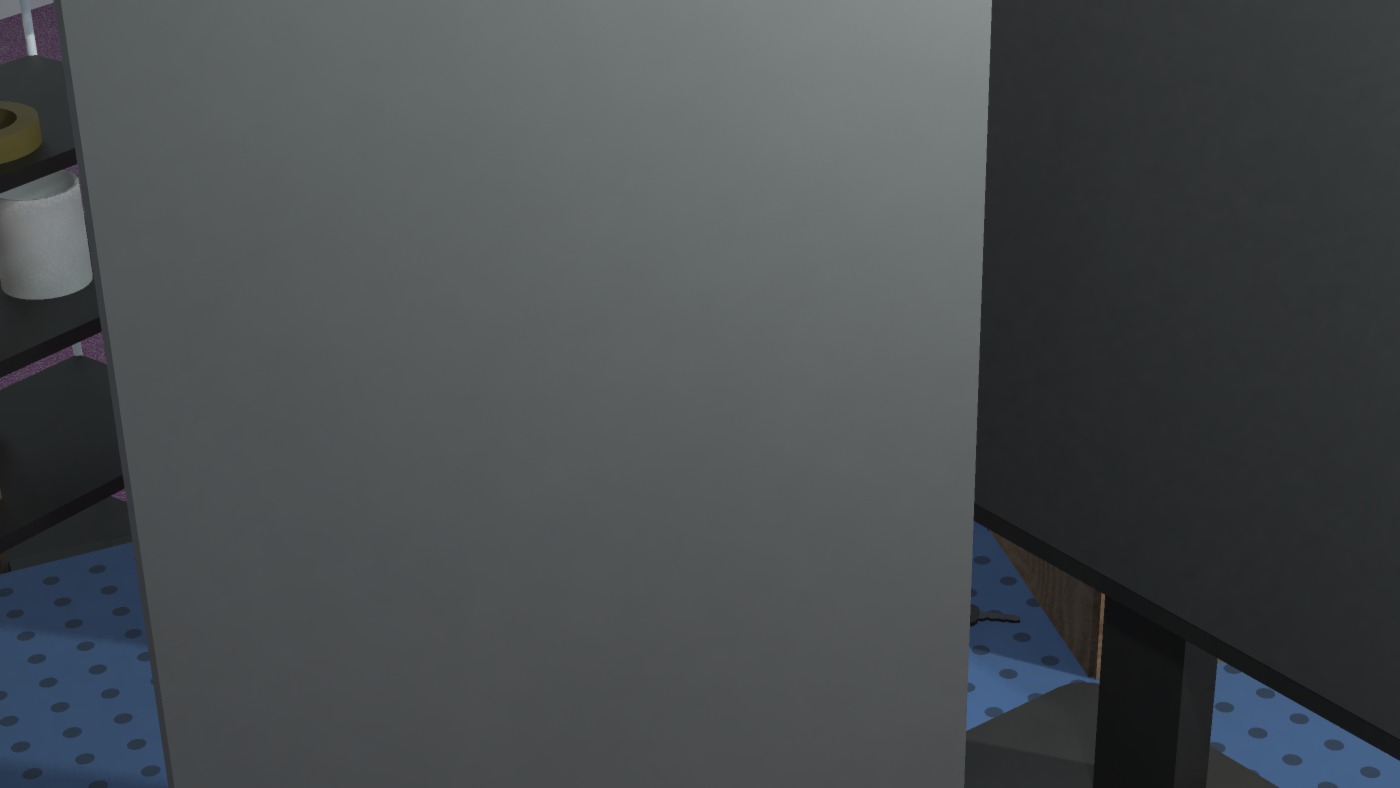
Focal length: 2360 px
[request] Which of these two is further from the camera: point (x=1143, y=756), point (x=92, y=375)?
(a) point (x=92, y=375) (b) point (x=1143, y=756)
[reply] a
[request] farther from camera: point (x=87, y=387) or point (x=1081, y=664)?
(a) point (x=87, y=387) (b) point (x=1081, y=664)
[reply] a
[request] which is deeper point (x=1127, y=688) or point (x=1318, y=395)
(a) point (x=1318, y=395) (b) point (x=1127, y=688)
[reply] b
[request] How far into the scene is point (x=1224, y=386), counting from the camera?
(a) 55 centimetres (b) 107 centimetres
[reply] b
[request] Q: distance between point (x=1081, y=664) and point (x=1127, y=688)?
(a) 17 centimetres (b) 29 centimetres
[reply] a
